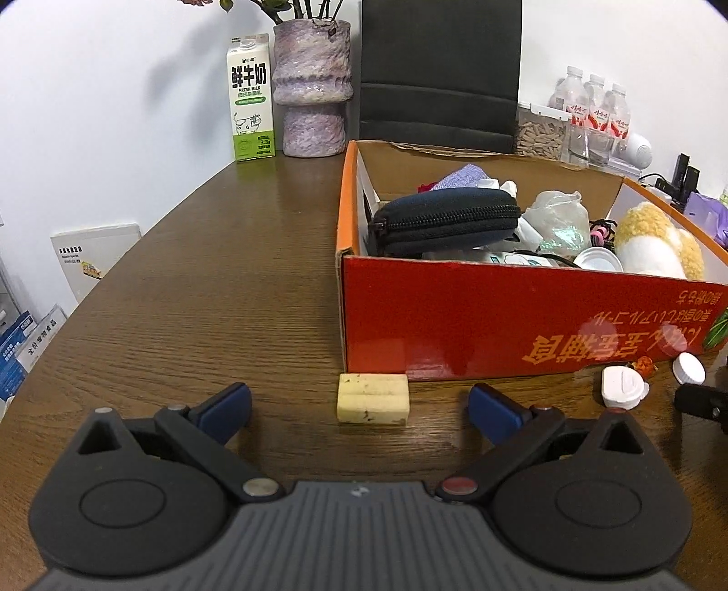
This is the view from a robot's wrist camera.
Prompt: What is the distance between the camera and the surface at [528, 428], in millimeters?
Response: I'd say 82 mm.

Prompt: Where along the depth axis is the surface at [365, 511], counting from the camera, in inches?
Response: I'd estimate 2.0 in.

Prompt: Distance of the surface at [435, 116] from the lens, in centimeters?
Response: The camera is 48.0 cm from the surface at [435, 116].

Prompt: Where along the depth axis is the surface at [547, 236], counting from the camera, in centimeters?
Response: I'd say 23.0 cm.

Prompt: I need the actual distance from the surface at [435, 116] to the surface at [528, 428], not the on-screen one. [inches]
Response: That's roughly 20.7 in.

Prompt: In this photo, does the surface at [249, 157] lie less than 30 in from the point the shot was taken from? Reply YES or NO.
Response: YES.

